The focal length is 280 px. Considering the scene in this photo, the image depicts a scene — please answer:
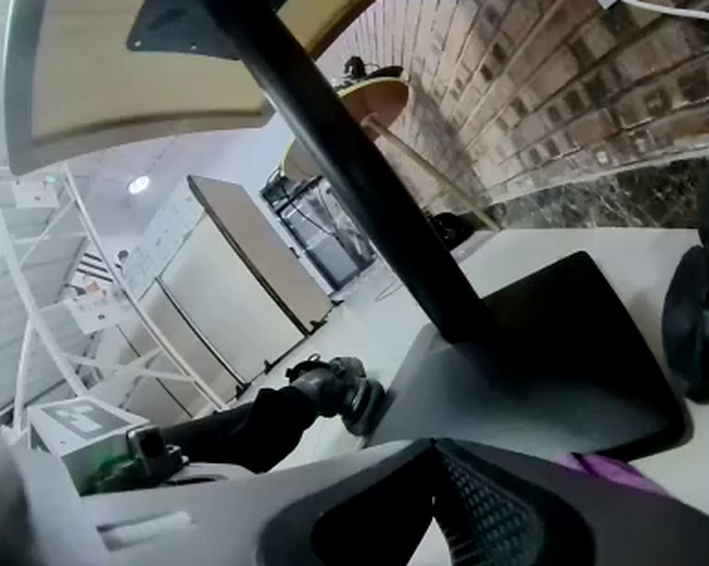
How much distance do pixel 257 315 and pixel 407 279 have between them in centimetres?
247.7

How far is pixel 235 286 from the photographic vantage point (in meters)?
2.56

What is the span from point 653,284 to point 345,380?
51.3 cm

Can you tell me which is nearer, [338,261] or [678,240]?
[678,240]

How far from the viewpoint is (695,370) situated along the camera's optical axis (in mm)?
86

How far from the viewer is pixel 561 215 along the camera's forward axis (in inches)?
23.10

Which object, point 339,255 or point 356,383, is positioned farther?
point 339,255

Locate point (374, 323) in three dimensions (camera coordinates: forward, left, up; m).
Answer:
(1.190, -0.083, -0.173)

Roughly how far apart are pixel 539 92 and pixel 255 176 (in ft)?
14.94

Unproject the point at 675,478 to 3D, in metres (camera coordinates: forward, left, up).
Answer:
(0.076, -0.208, -0.136)

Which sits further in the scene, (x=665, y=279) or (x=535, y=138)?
(x=535, y=138)

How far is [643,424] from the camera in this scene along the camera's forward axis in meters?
0.11

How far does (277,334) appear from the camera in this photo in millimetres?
2632

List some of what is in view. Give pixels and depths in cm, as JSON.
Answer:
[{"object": "black pedestal leg", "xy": [349, 147], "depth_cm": 32.3}]

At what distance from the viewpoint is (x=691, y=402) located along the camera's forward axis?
100 mm

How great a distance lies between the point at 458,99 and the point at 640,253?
0.73m

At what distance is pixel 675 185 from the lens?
0.23 meters

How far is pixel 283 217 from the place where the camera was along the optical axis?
547.8 centimetres
